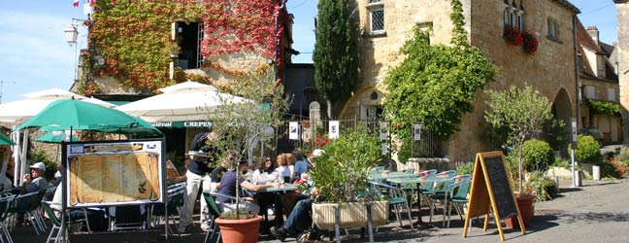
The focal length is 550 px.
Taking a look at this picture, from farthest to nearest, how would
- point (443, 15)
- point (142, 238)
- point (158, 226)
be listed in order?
1. point (443, 15)
2. point (158, 226)
3. point (142, 238)

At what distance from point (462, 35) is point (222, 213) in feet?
39.3

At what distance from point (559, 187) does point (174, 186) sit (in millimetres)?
10921

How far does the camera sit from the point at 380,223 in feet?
23.6

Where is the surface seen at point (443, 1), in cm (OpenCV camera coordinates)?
(406, -378, 1736)

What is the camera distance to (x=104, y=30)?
1792 cm

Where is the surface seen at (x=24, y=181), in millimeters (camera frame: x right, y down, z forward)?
(-5453, 1123, 10352)

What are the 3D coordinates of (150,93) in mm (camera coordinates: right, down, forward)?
(-5273, -892, 17734)

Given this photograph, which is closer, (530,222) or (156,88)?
(530,222)

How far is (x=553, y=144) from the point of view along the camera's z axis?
20453 mm

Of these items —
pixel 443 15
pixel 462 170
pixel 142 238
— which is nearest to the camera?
pixel 142 238

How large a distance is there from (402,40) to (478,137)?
3.96 m

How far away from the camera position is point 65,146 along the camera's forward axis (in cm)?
713

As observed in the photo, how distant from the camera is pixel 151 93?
698 inches

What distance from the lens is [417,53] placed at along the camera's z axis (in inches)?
674

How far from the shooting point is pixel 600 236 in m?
7.68

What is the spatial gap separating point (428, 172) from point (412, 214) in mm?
1149

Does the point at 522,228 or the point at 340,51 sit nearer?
the point at 522,228

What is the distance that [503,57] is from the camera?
18750 millimetres

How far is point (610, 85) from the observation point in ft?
115

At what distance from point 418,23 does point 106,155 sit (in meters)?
12.6

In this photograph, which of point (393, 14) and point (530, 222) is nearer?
point (530, 222)

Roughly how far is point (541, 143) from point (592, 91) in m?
20.4
